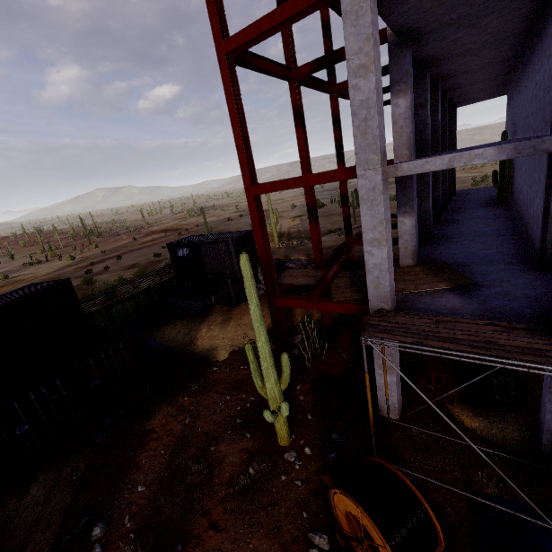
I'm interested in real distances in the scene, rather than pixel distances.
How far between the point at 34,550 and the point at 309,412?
8.29 metres

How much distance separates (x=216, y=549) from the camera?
22.3 feet

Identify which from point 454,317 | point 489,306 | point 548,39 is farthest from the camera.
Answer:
point 548,39

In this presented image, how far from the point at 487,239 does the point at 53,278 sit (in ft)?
224

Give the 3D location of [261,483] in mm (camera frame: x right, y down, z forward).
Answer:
(-406, 5850, 8160)

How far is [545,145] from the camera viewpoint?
17.9 ft

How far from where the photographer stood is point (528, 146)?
221 inches

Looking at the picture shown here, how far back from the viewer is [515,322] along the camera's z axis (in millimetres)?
6398

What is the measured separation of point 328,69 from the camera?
14.1 metres

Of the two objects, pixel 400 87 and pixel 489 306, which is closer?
pixel 489 306

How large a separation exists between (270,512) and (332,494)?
2.35 m

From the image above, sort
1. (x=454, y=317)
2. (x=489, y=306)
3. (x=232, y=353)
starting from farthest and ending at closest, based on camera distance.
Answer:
(x=232, y=353)
(x=489, y=306)
(x=454, y=317)

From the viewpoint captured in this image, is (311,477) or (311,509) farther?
(311,477)

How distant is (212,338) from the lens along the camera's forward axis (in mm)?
16234

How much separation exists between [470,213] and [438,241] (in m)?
7.01

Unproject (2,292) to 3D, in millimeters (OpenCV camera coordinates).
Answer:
(-48253, 2820, 50875)

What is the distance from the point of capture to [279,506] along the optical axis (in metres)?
7.52

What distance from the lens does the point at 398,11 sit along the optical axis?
7385 millimetres

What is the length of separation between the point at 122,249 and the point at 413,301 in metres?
81.3

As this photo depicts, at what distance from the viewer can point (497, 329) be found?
6.21 metres

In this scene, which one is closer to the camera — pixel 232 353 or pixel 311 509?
pixel 311 509

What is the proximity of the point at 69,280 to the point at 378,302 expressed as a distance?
15.3 metres

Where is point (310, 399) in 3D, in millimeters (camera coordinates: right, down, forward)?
(1285, 4661, 10854)
